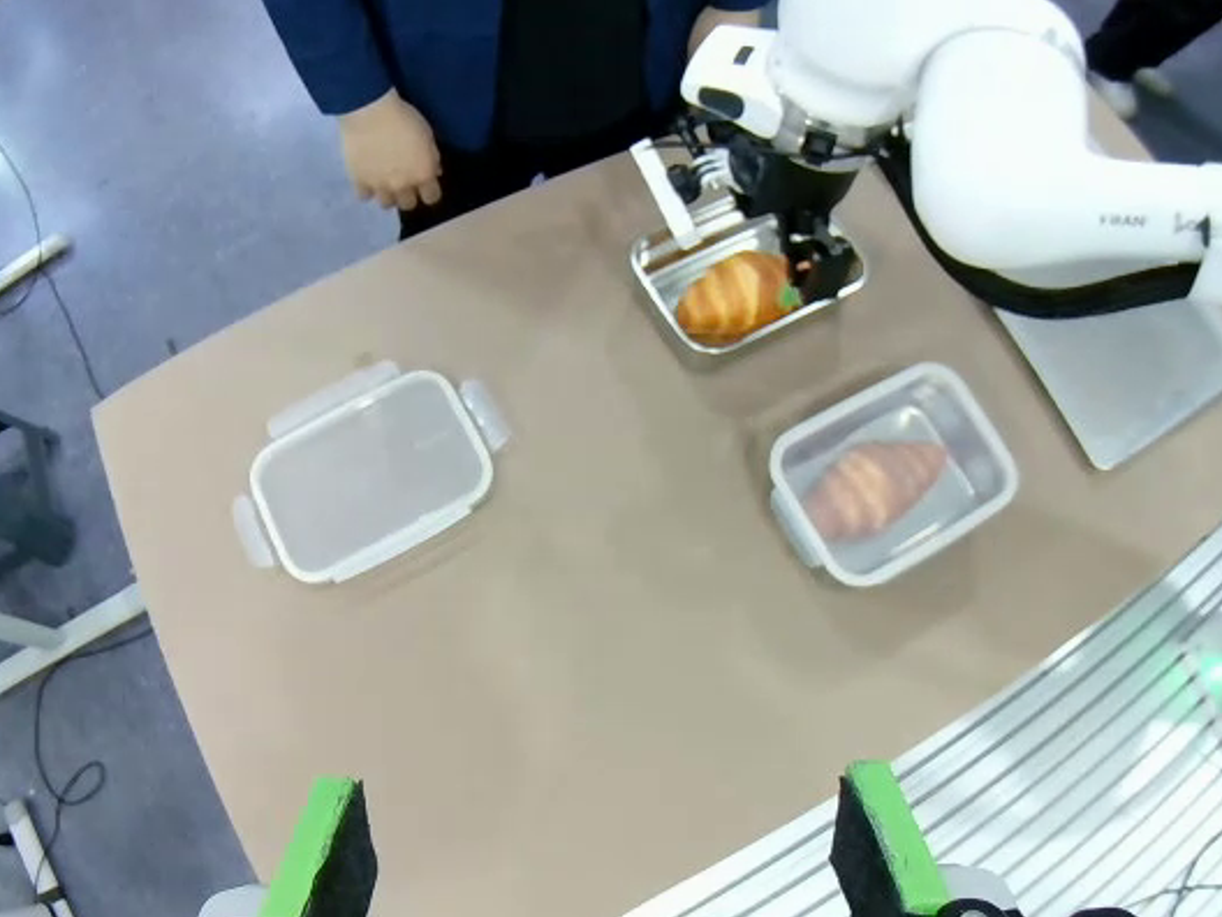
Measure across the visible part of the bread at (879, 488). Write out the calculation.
True size ~ 6.6 cm
Opposite edges: (844, 453), (903, 512)
Size in pixels = sqrt((903 - 844)**2 + (512 - 453)**2) = 83 px
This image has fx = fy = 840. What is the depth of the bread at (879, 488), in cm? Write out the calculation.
Depth = focal length * true size / size in pixels = 840 * 6.6 / 83 = 66.8 cm
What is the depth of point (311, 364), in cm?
68.8
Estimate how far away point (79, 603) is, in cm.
151.4
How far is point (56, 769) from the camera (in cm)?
144.3
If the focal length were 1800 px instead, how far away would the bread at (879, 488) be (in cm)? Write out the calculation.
Depth = focal length * true size / size in pixels = 1800 * 6.6 / 83 = 143.1 cm
